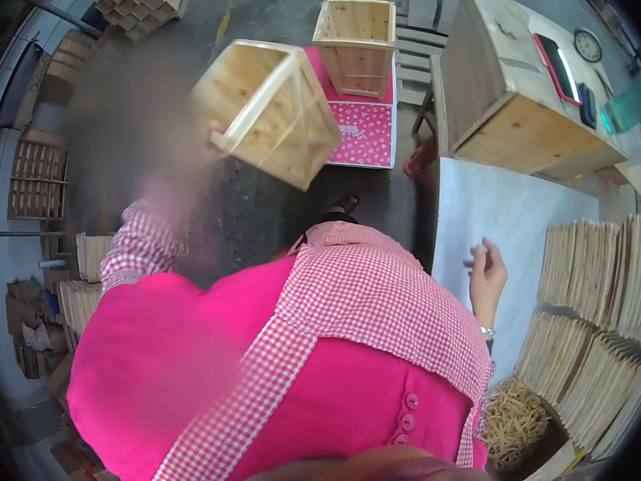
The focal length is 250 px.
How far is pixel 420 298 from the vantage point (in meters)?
0.192

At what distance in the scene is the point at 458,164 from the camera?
60.3 cm

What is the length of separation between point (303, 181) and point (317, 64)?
1.848 ft

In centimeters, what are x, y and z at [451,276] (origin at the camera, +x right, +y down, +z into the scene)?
(36.9, 10.5, 62.0)

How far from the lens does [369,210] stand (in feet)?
4.304

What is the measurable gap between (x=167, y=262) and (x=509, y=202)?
0.861 meters

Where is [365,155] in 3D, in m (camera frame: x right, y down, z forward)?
(0.178, -0.333, 0.920)

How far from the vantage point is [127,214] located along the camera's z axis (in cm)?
28.5

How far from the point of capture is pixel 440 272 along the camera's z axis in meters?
0.631

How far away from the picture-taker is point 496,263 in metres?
0.341

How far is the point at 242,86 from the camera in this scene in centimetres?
51.4

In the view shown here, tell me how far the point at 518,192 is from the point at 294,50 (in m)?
0.725

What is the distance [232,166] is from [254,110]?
117.8 cm

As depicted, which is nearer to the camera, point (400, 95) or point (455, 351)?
point (455, 351)

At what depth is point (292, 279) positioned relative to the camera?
0.622 feet

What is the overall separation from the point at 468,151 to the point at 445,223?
21.2 centimetres

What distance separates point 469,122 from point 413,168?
2.477 feet

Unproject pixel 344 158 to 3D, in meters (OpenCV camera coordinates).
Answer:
(0.094, -0.322, 0.930)

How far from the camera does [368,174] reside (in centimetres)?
130.4
